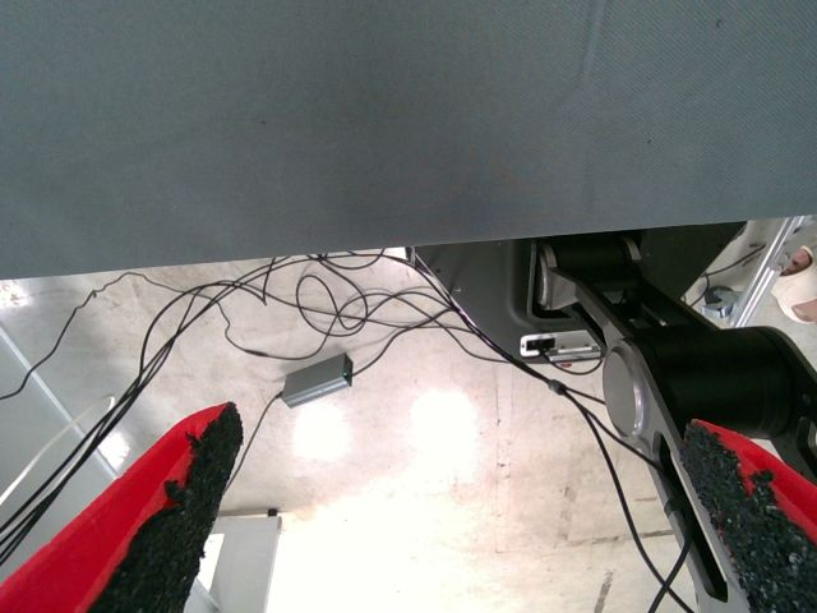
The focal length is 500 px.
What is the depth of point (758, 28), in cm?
18.2
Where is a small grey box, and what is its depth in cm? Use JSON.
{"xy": [318, 379], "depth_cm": 140.7}
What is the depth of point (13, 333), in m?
1.348
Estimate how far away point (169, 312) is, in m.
1.316
